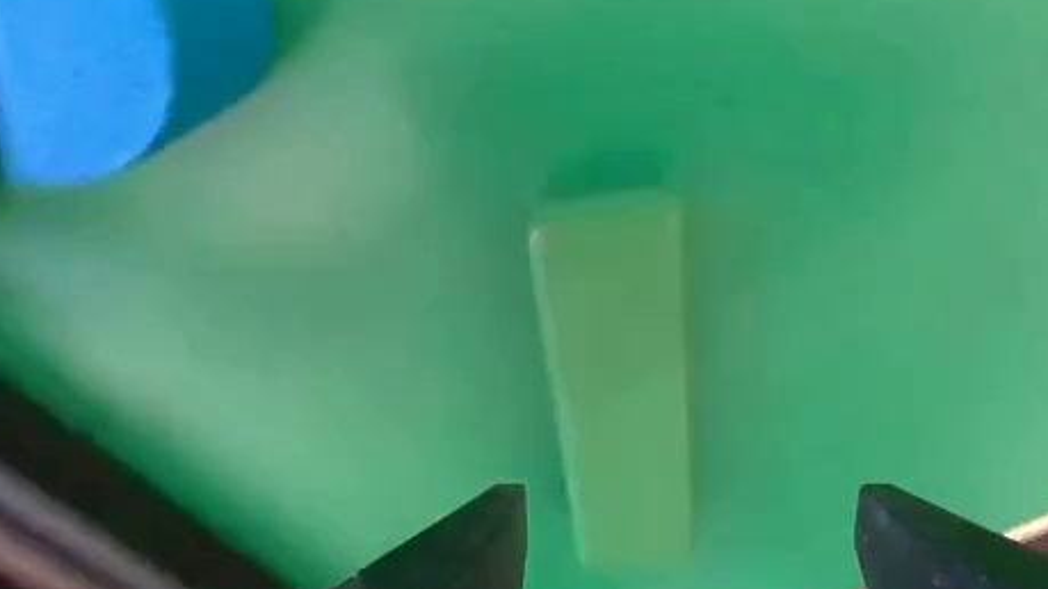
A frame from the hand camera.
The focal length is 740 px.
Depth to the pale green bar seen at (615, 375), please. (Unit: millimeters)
140 mm or so.
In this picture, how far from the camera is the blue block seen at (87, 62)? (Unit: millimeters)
About 85 mm.
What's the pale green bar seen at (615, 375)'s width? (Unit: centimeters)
Something like 2.6 cm.
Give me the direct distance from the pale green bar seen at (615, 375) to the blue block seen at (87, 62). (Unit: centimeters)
Straight line: 9.0 cm.
